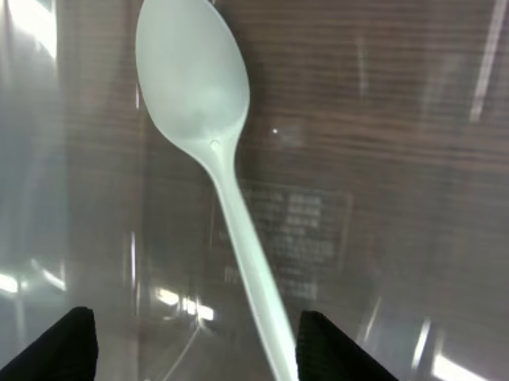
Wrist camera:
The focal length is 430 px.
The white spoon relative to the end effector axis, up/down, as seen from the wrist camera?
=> About 0.042 m up.
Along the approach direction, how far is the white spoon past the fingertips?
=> That'd be 0.073 m.
